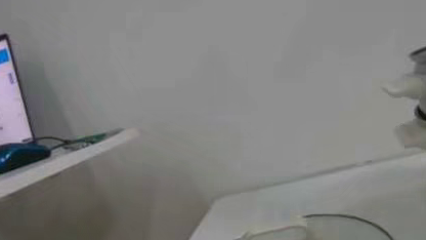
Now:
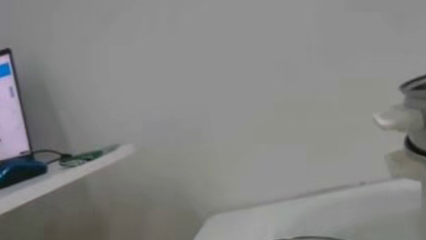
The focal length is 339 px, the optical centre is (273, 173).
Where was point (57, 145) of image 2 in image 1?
[60, 132]
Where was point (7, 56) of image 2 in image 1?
[5, 42]
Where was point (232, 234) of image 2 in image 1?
[240, 217]
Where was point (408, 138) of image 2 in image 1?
[418, 109]
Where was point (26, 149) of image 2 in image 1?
[28, 136]
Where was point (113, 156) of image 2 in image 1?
[116, 139]
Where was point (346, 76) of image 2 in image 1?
[351, 52]
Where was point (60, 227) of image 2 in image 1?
[66, 215]
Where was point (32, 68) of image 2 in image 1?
[30, 54]
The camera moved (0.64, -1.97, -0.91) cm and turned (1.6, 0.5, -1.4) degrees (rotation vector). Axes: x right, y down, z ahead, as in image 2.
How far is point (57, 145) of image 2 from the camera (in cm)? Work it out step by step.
Same point in image 1: (60, 132)
Lens distortion: small
With the camera's turn undone = (60, 132) rotated by (-1.6, -0.5, 1.4) degrees = (57, 136)
Disparity in y = 136 − 145 = -9 px, too small to triangulate
Estimated depth ≈ 84.5 cm
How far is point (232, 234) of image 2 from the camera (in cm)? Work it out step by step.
Same point in image 1: (240, 217)
Lens distortion: small
With the camera's turn undone = (240, 217) rotated by (-1.6, -0.5, 1.4) degrees = (236, 226)
Disparity in y = 226 − 234 = -8 px, too small to triangulate
Estimated depth ≈ 67.0 cm
